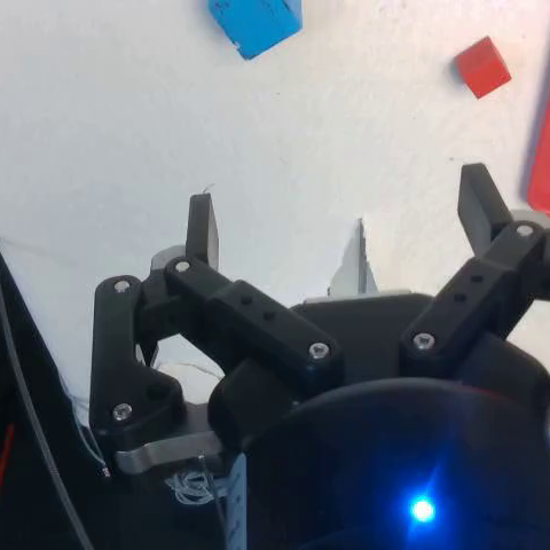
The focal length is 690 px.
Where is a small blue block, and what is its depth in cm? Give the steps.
Location: (254, 23)
Edge pixels: (224, 29), (298, 29)
Apparent size = 298 − 224 = 74 px
Physical size ≈ 5.2 cm
Depth = focal length × physical size ÷ apparent size = 690 × 5.2 ÷ 74 = 48.5 cm
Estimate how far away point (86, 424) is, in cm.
99.7
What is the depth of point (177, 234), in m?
0.714
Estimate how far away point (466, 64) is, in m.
0.550
